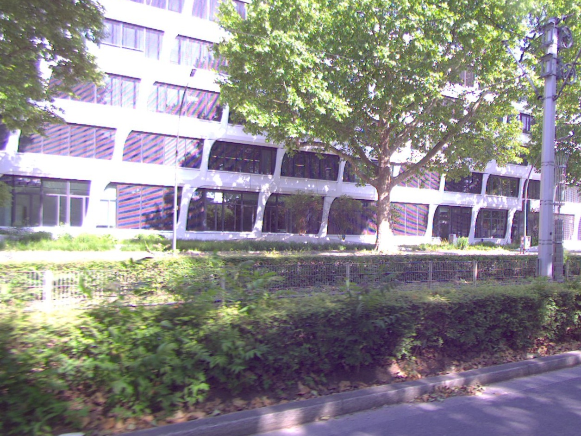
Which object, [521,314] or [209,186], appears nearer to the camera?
[521,314]

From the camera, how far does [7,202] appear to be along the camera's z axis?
3060 centimetres

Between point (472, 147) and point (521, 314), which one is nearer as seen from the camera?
point (521, 314)

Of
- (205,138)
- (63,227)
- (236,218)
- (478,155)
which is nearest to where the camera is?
(63,227)

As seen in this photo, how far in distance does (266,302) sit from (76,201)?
30702 mm

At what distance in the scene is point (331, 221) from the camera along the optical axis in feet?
129

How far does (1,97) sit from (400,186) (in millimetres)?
31621

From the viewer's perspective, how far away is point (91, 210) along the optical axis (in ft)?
105

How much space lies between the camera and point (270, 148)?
3735cm

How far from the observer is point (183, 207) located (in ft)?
112

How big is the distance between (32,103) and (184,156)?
13553mm

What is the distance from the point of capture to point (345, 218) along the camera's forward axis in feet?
113

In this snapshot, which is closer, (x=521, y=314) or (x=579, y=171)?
(x=521, y=314)

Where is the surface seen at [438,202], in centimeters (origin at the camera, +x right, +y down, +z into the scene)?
(1482, -153, 4438)

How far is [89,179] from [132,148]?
343cm

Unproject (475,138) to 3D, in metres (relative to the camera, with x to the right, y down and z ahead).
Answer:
(14.20, -5.85, 33.77)

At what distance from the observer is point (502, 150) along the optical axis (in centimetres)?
3295

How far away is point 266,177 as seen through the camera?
36.8 metres

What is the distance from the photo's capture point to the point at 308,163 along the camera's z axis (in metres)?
38.5

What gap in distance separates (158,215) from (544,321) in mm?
30703

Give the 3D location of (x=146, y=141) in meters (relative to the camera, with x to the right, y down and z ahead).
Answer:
(-9.98, -5.13, 33.71)

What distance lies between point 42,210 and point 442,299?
37.3 m

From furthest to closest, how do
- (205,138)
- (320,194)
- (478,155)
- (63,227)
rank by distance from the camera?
(320,194)
(205,138)
(478,155)
(63,227)
